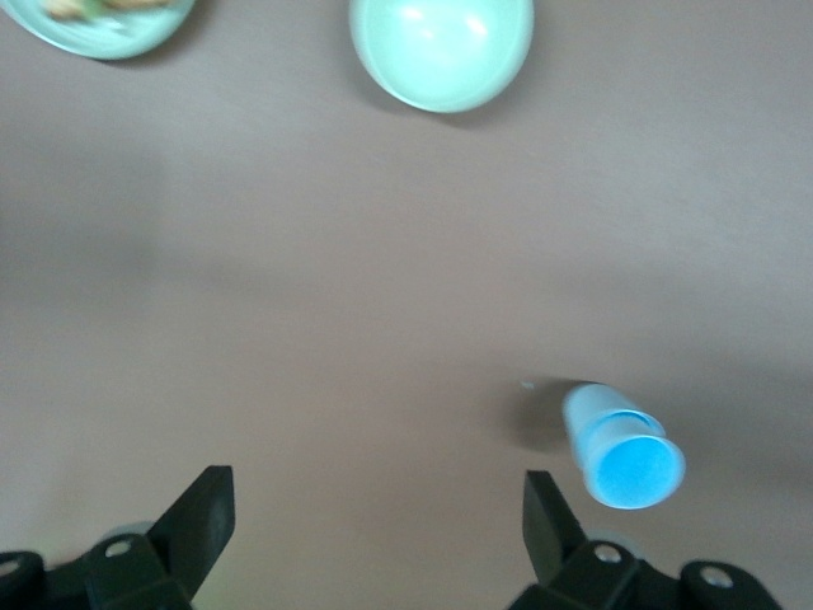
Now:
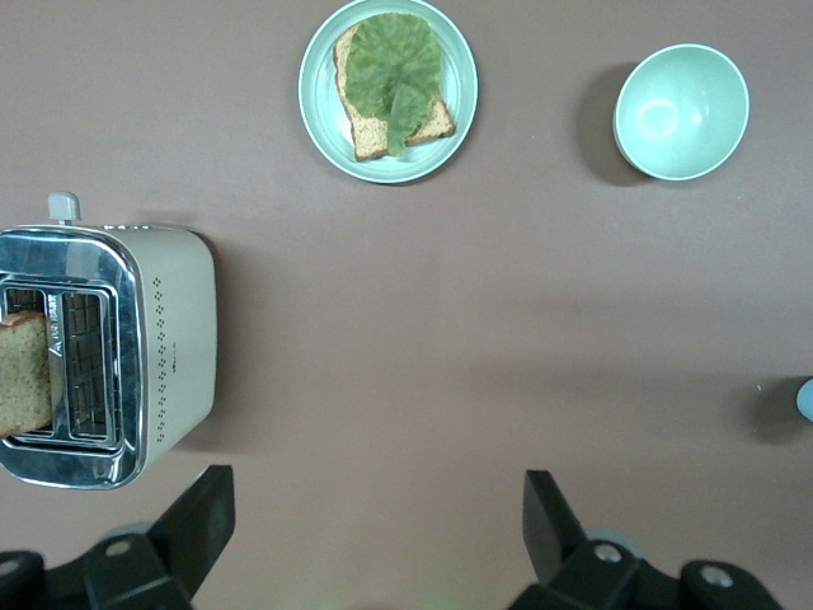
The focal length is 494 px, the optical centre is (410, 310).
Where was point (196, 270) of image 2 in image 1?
out of view
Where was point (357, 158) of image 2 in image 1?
[50, 13]
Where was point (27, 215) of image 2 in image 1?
out of view
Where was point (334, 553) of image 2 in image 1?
[37, 491]
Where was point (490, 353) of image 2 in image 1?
[218, 294]
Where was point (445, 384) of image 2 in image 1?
[164, 321]
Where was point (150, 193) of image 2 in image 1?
out of view
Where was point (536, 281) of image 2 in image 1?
[276, 215]
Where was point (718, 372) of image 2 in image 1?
[482, 361]
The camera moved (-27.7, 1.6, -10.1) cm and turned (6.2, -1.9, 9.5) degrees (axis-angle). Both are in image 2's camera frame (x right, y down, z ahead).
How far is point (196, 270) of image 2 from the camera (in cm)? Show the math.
Same point in image 1: out of view, so can't triangulate
Depth by eye ≈ 54.9 cm
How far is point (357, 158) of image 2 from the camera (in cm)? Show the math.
Same point in image 1: (50, 13)
Lens distortion: small
Without the rotation = (50, 13) rotated by (-6.2, 1.9, -9.5) degrees = (55, 143)
Disparity in x = 55 - 357 = -302 px
Pixels from centre = 55 - 410 = -355 px
Depth = (focal length × move right - pixels from centre × move ahead) / disparity = (494 × (-27.7) - (-355) × (-10.1)) / (-302) = (-13683.8 - 3585.5) / (-302) = -17269.3 / (-302) = 57.2 cm
